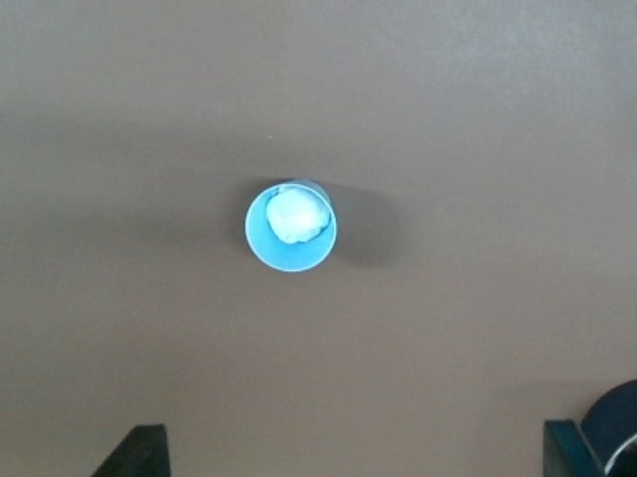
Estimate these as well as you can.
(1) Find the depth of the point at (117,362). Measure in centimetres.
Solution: 69.6 centimeters
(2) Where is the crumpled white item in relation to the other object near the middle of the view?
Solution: The crumpled white item is inside the blue cup.
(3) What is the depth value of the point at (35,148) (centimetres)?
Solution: 64.4 centimeters
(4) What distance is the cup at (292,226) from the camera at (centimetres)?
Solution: 61.5 centimeters
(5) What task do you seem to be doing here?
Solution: You seem to be reaching toward a blue cup with something white in it, perhaps to pick it up or to put in or take out its contents.
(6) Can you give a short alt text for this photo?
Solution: A blue cup holding a crumpled white item sits on a plain greyish-brown surface, seen from above with dark gripper parts at the bottom edge.
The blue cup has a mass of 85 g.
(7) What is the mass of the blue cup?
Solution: 85 g
